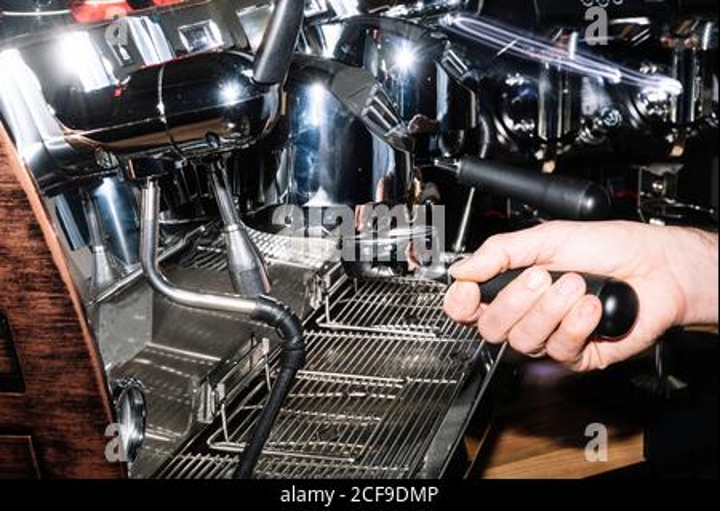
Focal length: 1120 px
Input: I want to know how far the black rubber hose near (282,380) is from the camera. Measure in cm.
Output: around 83.0 centimetres
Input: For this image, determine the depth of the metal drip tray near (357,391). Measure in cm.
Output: around 91.5 centimetres
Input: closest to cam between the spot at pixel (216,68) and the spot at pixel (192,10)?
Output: the spot at pixel (216,68)
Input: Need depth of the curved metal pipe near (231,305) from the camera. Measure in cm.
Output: around 82.2 centimetres
